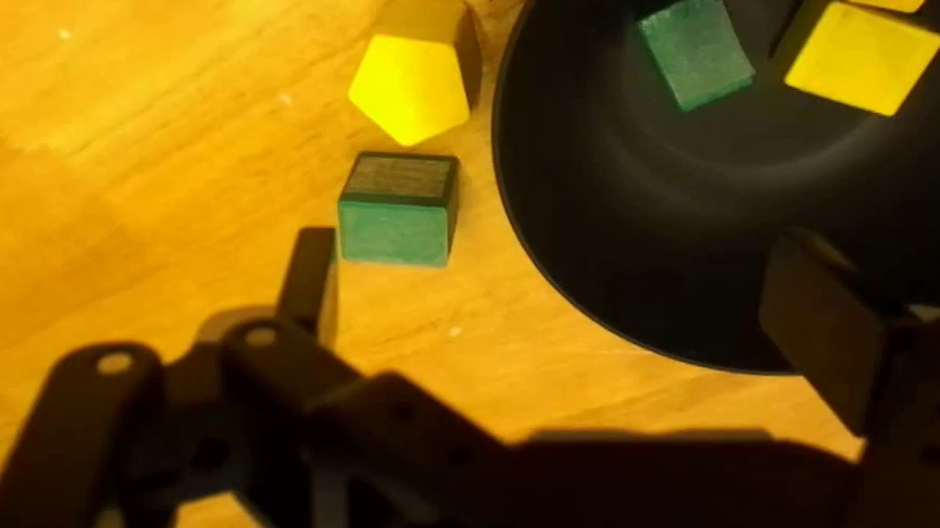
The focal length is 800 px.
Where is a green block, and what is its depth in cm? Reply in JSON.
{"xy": [680, 12], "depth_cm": 23.0}
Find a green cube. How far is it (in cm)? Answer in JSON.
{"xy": [396, 210], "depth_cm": 28.1}
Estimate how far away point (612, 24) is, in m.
0.260
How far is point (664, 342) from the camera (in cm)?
25.8
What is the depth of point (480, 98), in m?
0.294
